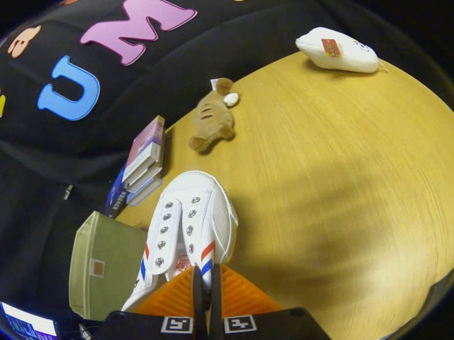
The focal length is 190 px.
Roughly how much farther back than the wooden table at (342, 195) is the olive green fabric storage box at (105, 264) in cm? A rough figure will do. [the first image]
4

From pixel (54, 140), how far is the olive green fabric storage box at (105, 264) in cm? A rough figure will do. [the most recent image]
96

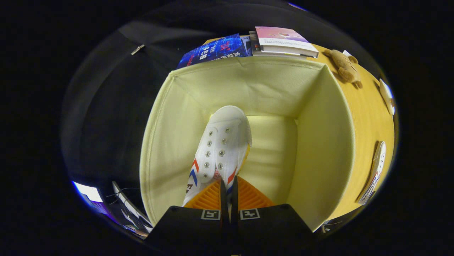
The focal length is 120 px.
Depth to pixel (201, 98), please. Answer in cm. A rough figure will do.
19

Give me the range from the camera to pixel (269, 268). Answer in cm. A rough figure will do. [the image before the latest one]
22

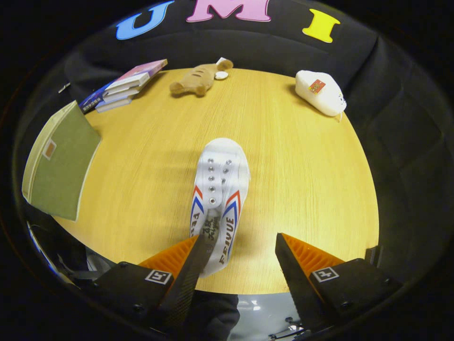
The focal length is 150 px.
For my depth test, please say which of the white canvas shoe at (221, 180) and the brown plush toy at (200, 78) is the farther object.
brown plush toy

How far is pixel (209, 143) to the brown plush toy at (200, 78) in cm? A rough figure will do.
28

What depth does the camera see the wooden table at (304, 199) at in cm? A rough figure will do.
25

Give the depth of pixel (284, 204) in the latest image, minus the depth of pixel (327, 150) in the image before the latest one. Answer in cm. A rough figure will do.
15

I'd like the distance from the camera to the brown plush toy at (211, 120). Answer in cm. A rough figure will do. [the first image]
43

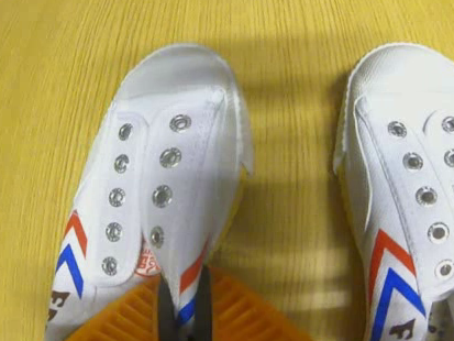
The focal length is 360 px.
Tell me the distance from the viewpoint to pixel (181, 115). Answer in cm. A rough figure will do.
16

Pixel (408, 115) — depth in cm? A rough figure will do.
15

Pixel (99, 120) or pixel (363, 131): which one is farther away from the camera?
pixel (99, 120)

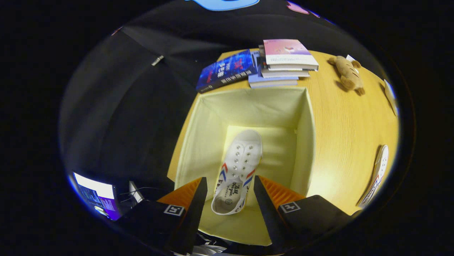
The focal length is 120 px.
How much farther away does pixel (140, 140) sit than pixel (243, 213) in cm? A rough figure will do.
40

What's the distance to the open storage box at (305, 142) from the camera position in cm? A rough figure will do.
15

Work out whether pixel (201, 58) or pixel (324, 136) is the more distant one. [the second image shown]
pixel (201, 58)

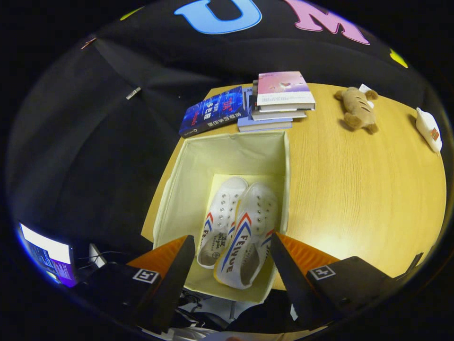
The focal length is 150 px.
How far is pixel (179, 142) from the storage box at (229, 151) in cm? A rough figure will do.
34

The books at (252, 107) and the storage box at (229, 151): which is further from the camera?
books

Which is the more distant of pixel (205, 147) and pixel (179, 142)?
pixel (179, 142)

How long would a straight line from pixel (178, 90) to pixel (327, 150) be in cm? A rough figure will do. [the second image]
21

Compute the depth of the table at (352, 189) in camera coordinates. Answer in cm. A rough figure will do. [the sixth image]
28

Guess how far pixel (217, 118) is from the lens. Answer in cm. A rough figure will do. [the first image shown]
43

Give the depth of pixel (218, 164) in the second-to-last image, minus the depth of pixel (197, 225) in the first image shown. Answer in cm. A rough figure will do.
15

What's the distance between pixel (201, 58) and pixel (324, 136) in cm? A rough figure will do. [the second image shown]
39

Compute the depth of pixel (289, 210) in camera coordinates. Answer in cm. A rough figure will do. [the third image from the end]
20

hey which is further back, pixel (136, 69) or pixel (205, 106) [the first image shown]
pixel (136, 69)

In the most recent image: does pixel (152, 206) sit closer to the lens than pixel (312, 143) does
no

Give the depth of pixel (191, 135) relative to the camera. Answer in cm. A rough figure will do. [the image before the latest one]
20

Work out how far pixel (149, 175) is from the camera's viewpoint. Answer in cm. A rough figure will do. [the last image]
82

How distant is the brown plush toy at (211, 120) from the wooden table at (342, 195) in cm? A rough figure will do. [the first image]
33

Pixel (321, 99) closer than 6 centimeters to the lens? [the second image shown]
no

